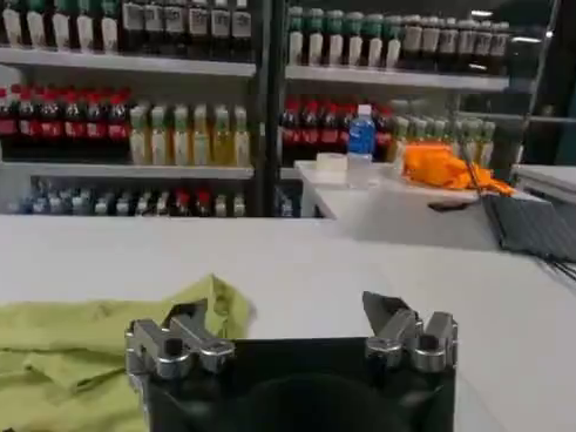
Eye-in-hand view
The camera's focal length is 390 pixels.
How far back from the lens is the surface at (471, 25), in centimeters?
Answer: 144.0 cm
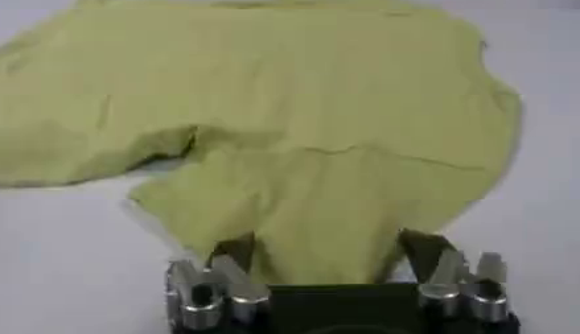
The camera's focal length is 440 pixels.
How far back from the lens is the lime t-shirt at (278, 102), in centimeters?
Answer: 35.5 cm
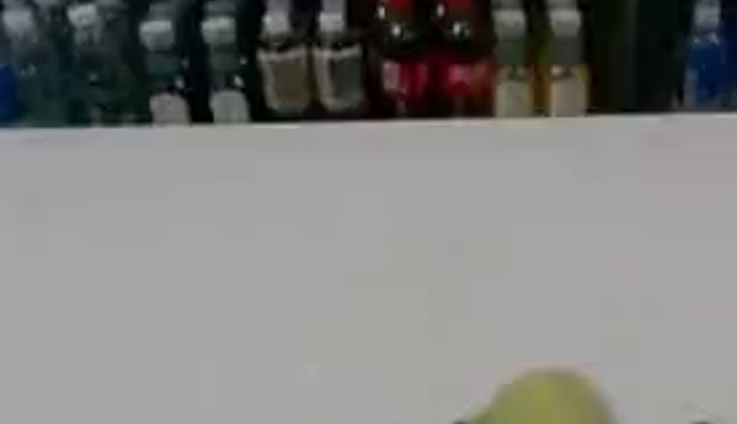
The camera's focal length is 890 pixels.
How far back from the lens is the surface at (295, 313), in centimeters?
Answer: 24.7 cm
